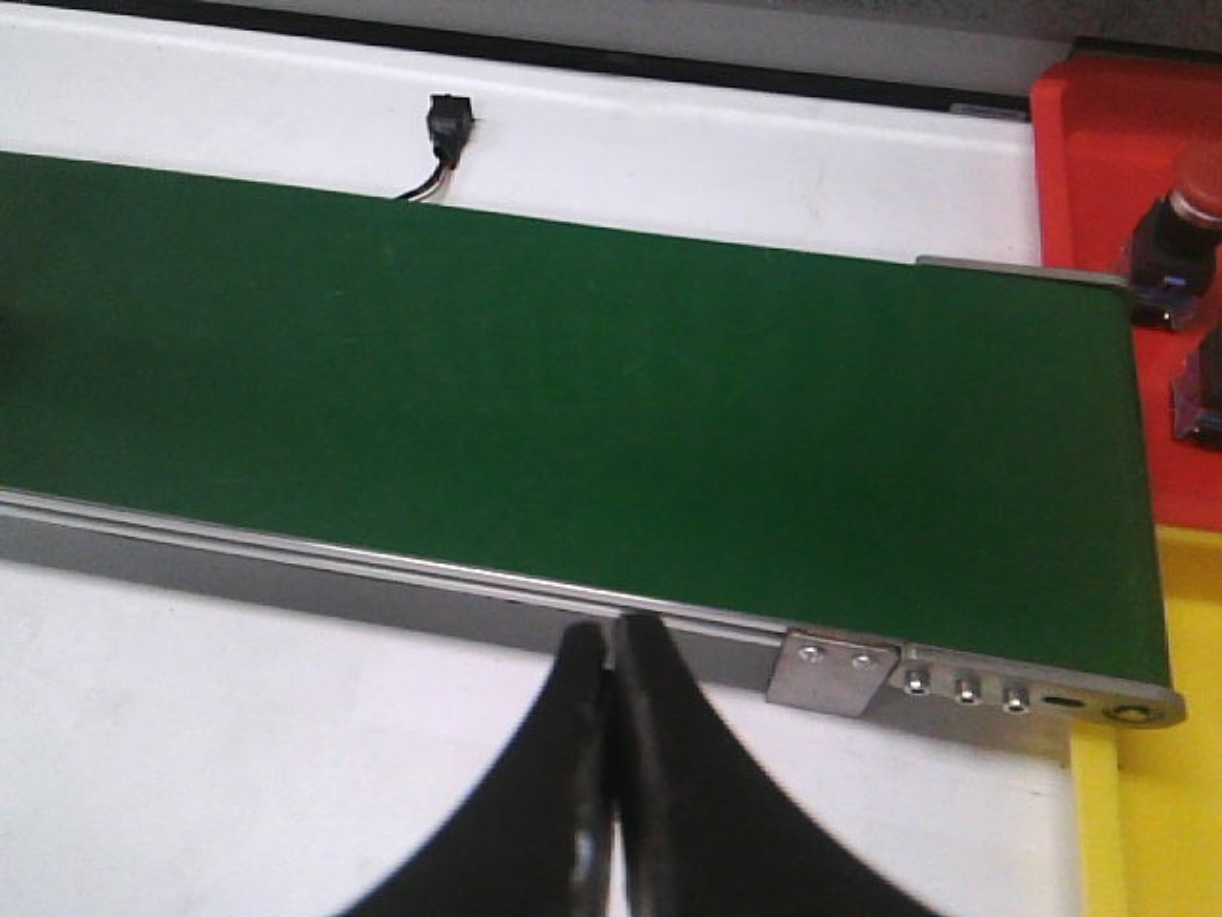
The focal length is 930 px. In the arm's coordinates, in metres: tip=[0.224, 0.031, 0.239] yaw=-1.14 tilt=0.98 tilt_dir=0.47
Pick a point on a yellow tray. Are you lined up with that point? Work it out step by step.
Yellow tray: at (1148, 784)
Where the gripper would land if it went straight down: (665, 914)
Offset right in the picture ≈ 0.164 m
Offset up in the picture ≈ 0.043 m
Picture right, in the arm's axes = (cos(yaw), sin(yaw)) = (cos(-1.14), sin(-1.14)) = (0.418, -0.909)
Picture up, in the arm's axes = (-sin(yaw), cos(yaw)) = (0.909, 0.418)
Move = offset right × picture right + offset up × picture up = 0.164 × (0.418, -0.909) + 0.043 × (0.909, 0.418) = (0.108, -0.131) m
New position = tip + move = (0.224, 0.031) + (0.108, -0.131) = (0.332, -0.100) m
Distance to move = √(0.108² + (-0.131)²) = 0.170 m
Lined up (within 0.02 m)? 0.170 ≥ 0.02, so no
